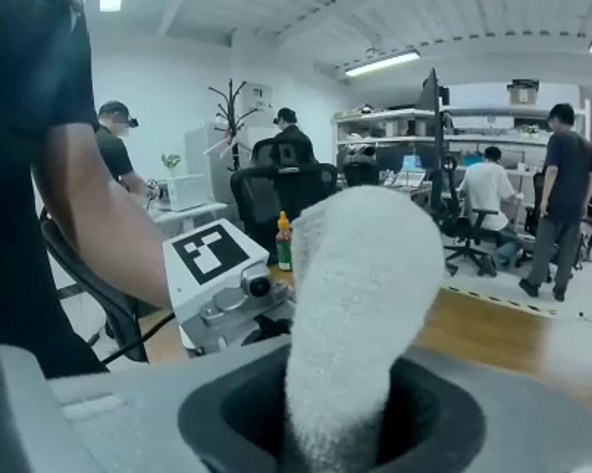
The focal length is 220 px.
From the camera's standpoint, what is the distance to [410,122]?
3033 mm

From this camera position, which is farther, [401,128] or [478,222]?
[401,128]

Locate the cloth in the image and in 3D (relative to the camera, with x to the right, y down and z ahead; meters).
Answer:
[348, 304], at (0.019, 0.025, 0.079)

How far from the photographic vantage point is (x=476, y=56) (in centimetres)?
190.4

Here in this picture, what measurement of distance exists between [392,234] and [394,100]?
464.5cm

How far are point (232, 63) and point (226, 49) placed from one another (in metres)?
0.246

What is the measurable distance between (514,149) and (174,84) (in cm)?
509.2

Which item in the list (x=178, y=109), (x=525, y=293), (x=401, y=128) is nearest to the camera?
(x=525, y=293)

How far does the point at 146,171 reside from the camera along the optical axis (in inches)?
83.41

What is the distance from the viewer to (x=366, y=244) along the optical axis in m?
0.078

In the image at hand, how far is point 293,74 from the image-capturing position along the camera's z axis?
9.469 feet

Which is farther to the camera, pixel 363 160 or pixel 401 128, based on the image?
pixel 401 128

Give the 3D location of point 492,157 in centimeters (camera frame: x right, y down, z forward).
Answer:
(191.7, -77.8, 158.1)

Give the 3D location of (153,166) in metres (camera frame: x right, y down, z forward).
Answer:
(-1.524, -0.706, 2.155)

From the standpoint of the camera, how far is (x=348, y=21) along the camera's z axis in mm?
1864

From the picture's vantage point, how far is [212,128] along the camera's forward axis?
1.957 meters

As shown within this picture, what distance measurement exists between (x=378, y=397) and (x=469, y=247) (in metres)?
2.444

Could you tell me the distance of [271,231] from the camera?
1.078 metres
